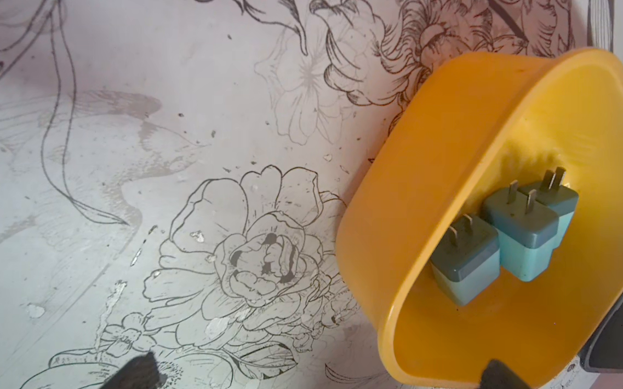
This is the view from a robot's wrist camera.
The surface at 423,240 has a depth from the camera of 144 mm.
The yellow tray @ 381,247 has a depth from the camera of 163 mm.
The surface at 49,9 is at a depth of 113 mm.
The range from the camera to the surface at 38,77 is 120 mm.
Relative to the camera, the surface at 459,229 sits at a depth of 243 mm.
